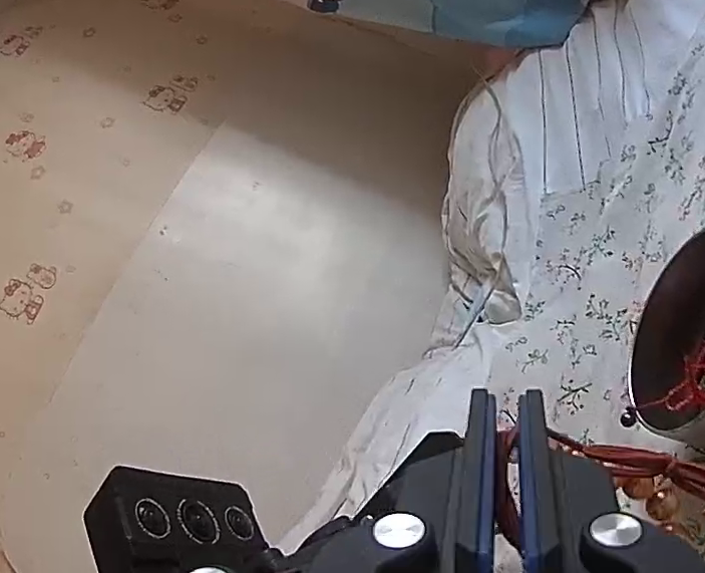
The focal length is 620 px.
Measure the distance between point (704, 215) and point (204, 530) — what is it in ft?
1.053

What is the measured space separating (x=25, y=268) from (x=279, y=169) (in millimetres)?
535

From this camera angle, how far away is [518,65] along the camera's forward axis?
920mm

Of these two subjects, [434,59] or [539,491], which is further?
[434,59]

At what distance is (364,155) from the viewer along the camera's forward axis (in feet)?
3.978

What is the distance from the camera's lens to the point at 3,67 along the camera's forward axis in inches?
50.64

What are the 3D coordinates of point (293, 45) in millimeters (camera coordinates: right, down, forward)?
(-157, -548, 1356)

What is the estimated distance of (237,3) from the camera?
1.373 meters

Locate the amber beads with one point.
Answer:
(644, 483)

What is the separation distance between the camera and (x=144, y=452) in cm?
91.9

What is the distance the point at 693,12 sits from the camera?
0.512 meters

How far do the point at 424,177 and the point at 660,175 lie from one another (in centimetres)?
75.4

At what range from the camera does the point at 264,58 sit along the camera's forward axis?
1329 millimetres

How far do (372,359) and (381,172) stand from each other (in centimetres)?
38.8

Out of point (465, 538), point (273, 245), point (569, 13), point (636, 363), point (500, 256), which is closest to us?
point (465, 538)

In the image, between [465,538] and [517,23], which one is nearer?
[465,538]

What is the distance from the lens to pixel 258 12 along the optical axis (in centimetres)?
137.1

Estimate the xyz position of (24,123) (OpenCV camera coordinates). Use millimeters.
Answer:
(-754, -338, 1208)
